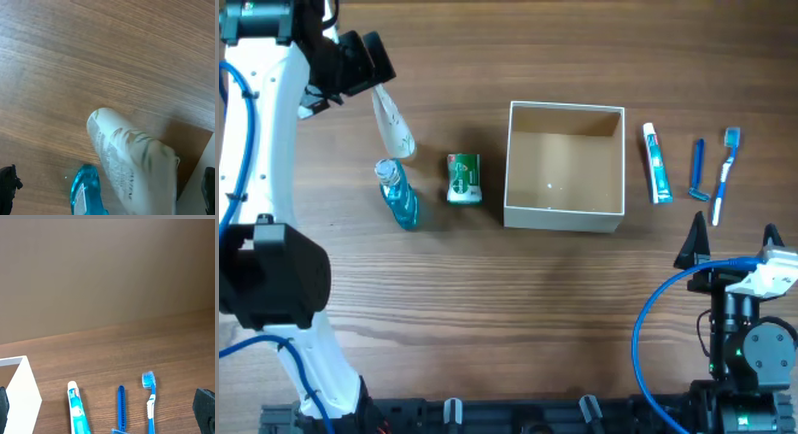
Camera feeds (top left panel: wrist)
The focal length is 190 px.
Tell me the along-axis distance from the gripper's tips to the tube at [127, 161]. Tell me briefly.
Looking down the gripper's axis, the fingertips are behind the tube at [127, 161] by 0.022 m.
Is the blue bottle at [86, 191] less than 0.13 m from where the fingers end? True or false?
false
You're trying to reach the tube at [127, 161]. Move left or right? Tell me briefly.
For alignment with the tube at [127, 161], the direction of travel is right.
